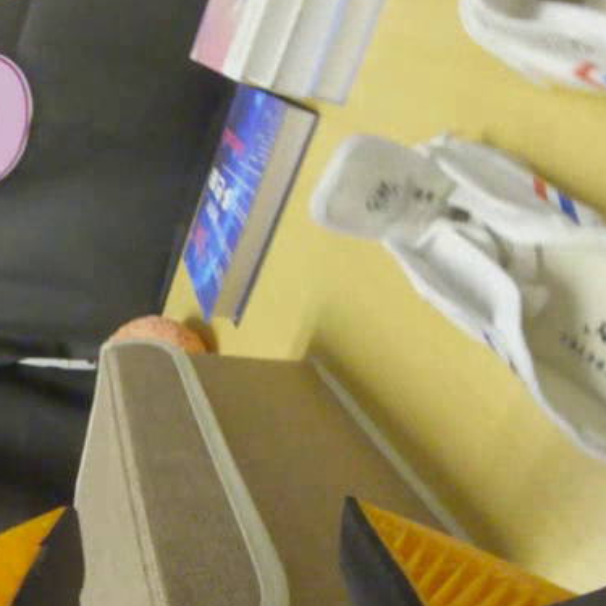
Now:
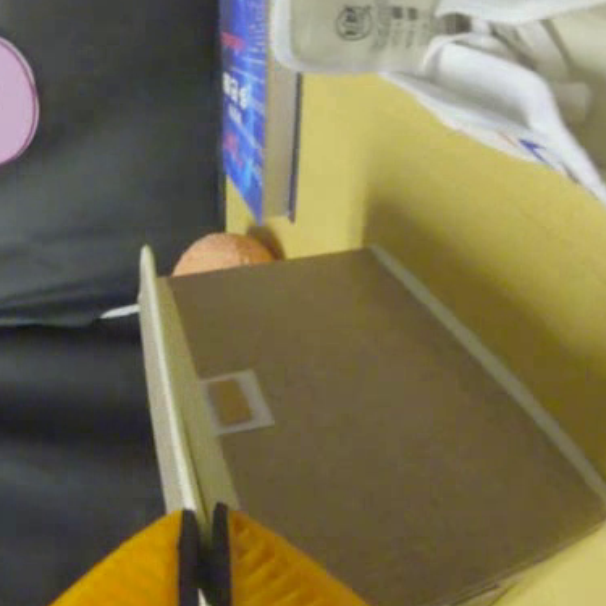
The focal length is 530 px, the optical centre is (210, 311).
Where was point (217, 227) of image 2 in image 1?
[155, 308]
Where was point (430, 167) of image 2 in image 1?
[384, 313]
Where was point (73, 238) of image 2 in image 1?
[14, 279]
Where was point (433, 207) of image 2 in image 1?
[375, 349]
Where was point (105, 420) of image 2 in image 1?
out of view
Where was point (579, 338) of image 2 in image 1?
[475, 487]
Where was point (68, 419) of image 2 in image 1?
out of view
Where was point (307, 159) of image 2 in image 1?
[269, 274]
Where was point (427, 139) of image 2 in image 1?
[389, 289]
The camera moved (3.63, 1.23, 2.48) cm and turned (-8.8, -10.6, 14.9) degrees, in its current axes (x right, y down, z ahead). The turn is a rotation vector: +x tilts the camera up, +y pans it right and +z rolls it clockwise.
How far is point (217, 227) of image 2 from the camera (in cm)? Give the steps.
In image 1: (155, 308)
Lens distortion: too large to triangulate
Depth by eye ≈ 101.3 cm
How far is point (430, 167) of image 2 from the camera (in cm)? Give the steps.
In image 1: (384, 313)
Lens distortion: too large to triangulate
Depth by eye ≈ 29.3 cm
